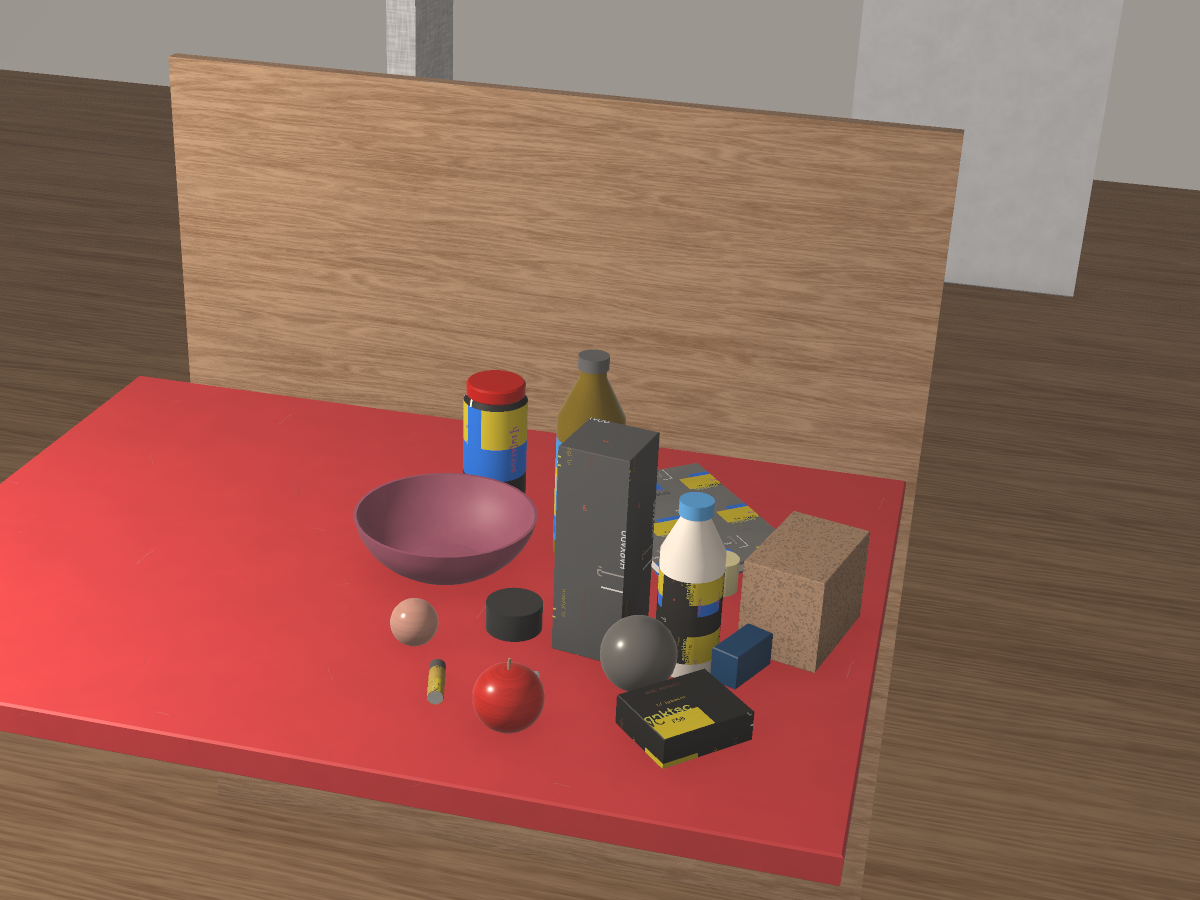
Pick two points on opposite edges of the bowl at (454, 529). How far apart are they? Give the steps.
Physical size ≈ 17.0 cm
Edges: (357, 529), (533, 529)
Size in pixels = 533 - 357 = 176 px
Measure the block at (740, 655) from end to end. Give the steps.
Physical size ≈ 6.5 cm
Edges: (714, 675), (772, 633)
Size in pixels = √((772 - 714)² + (675 - 633)²) = 72 px
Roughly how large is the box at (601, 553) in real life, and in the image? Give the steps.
Physical size ≈ 21.2 cm
Edges: (595, 659), (610, 422)
Size in pixels = √((610 - 595)² + (659 - 422)²) = 237 px
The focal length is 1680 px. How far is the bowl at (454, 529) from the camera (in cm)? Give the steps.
Depth = focal length · physical size / size in pixels = 1680 · 17.0 / 176 = 162.3 cm
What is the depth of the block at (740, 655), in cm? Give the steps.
Depth = focal length · physical size / size in pixels = 1680 · 6.5 / 72 = 151.7 cm
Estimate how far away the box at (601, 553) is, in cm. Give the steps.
Depth = focal length · physical size / size in pixels = 1680 · 21.2 / 237 = 150.3 cm
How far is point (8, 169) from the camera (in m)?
5.325
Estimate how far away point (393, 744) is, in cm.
136.6
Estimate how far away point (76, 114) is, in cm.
597.0
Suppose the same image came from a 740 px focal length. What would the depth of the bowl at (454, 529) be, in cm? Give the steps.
Depth = focal length · physical size / size in pixels = 740 · 17.0 / 176 = 71.5 cm
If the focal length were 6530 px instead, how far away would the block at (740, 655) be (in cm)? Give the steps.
Depth = focal length · physical size / size in pixels = 6530 · 6.5 / 72 = 589.5 cm
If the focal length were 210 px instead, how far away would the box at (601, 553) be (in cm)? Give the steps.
Depth = focal length · physical size / size in pixels = 210 · 21.2 / 237 = 18.8 cm
